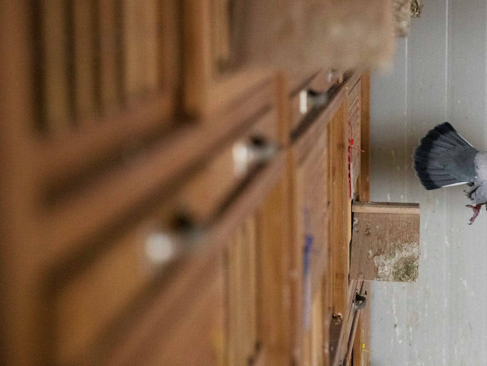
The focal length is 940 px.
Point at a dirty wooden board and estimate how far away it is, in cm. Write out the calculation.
Pixel: (385, 241)
Endpoints: (384, 281), (386, 202)
Span in pixels = √((386 − 384)² + (281 − 202)²) = 79 px
True span ≈ 11.2 cm
Depth = focal length × true span ÷ span in pixels = 940 × 11.2 ÷ 79 = 133.3 cm
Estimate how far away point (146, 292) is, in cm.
65.5
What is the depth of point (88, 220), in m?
0.63
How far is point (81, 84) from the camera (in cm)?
65.9
